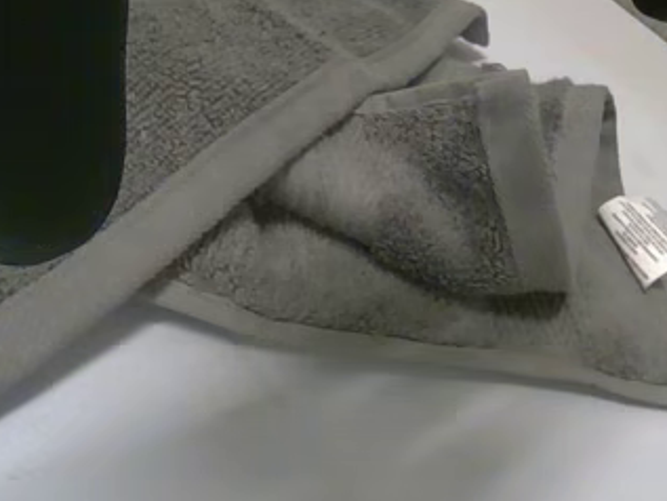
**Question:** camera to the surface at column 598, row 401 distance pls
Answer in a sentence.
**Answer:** The depth of the surface at column 598, row 401 is 27.0 cm.

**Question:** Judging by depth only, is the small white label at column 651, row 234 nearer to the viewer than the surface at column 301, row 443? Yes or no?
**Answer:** no

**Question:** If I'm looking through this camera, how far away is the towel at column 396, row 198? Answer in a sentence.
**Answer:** The towel at column 396, row 198 sits 26.1 cm from the camera.

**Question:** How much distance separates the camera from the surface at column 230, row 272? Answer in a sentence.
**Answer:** Along the camera's viewing axis, the surface at column 230, row 272 is 23.7 cm out.

